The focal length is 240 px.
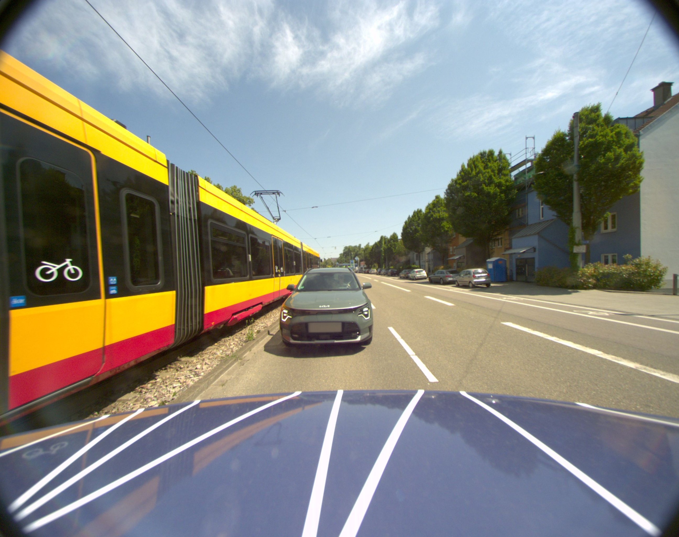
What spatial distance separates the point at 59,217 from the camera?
7.33 feet

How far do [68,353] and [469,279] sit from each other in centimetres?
2120

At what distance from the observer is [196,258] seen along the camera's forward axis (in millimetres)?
4336

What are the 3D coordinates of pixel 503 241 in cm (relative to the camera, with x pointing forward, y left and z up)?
(2667, -1824, 327)

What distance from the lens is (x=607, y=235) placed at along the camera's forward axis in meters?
16.1

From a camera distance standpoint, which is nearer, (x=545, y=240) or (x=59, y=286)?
(x=59, y=286)

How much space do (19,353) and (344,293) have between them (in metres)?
5.05

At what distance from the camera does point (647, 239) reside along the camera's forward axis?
1435 centimetres

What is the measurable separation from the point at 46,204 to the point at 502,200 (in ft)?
89.9

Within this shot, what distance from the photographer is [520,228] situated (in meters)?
23.5

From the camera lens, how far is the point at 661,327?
6417 mm

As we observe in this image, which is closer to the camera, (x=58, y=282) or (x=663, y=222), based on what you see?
(x=58, y=282)

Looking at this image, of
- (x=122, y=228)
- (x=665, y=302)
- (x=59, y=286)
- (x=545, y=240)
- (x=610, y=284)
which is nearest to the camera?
(x=59, y=286)

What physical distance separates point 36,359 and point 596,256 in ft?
83.6

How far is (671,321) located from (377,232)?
25.4 metres

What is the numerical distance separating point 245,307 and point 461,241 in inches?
1455

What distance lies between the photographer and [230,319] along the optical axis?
5552mm

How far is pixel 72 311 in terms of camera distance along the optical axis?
233 cm

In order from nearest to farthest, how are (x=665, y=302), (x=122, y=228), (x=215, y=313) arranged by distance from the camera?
(x=122, y=228) → (x=215, y=313) → (x=665, y=302)

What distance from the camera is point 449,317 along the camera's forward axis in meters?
7.60

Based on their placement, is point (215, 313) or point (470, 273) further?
point (470, 273)

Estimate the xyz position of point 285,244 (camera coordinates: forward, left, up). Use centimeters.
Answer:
(1089, 253, 122)

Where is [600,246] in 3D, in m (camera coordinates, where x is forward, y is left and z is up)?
(16.54, -18.02, 1.74)
